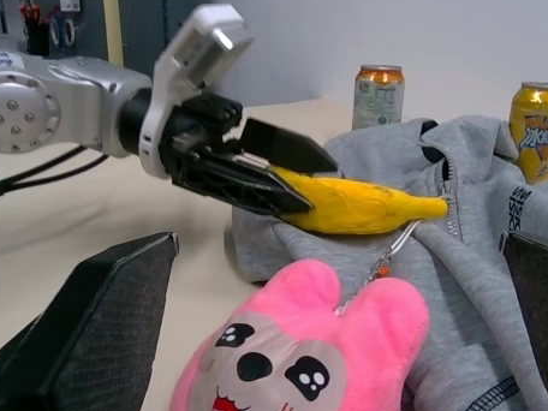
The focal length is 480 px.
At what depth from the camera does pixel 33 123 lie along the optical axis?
0.954 feet

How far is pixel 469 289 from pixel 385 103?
37.4 cm

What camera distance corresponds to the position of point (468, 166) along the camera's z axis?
0.365 meters

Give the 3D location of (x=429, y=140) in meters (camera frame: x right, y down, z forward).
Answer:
(0.132, -0.055, 0.394)

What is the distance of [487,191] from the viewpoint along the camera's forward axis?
13.61 inches

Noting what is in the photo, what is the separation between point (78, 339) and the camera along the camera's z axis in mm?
63

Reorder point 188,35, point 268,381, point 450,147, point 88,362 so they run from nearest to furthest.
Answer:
1. point 88,362
2. point 268,381
3. point 188,35
4. point 450,147

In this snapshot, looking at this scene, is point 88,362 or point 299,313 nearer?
point 88,362

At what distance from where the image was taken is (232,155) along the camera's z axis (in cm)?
30.7

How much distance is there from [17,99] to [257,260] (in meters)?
0.169

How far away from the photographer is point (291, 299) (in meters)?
0.197

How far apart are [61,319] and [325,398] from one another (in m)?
0.101

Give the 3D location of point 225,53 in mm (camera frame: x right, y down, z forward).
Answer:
(-26, -84, 263)

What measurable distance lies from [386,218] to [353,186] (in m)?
0.027

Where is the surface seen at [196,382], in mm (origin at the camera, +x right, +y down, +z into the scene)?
(-28, 64, 173)

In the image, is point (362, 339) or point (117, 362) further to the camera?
point (362, 339)

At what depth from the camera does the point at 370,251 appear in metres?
0.275

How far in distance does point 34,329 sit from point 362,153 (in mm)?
413

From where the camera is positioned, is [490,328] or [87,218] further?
[87,218]

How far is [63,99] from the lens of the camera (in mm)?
293

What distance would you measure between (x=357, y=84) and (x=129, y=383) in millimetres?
536

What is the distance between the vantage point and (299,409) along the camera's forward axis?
0.472 ft

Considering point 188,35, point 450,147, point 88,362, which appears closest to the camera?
point 88,362
